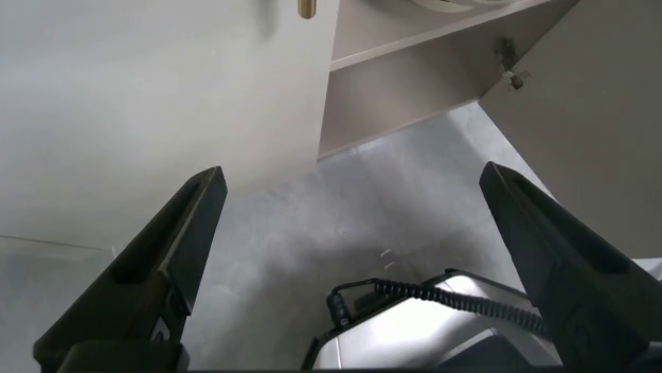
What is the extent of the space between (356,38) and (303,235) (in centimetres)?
44.5

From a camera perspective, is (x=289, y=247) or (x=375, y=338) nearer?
(x=375, y=338)

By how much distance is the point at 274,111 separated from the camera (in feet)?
1.249

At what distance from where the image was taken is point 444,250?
0.755m

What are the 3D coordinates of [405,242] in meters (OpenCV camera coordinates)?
(0.162, 0.122, 0.751)

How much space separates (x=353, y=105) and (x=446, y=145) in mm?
276

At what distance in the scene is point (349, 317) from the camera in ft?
1.658

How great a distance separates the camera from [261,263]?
71.2 cm

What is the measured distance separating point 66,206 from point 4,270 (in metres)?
0.134

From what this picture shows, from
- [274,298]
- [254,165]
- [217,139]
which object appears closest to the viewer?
[217,139]

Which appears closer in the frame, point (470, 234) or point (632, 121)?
point (632, 121)

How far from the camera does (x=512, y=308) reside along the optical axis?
0.494m

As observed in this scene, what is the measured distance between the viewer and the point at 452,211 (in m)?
0.777

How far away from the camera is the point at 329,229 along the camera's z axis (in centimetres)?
74.2

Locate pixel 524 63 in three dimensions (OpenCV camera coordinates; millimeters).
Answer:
(328, -209, 579)

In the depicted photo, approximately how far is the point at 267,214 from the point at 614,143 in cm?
62.2

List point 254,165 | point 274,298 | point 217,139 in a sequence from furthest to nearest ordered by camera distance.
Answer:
1. point 274,298
2. point 254,165
3. point 217,139

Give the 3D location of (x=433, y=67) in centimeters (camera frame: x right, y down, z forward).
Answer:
(21.3, -24.7, 71.3)

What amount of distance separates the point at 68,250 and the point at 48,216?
0.171m

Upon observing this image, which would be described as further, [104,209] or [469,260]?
[469,260]

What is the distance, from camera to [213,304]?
2.252 ft

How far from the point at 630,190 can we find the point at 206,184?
0.660 metres

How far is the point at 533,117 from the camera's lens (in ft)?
2.029
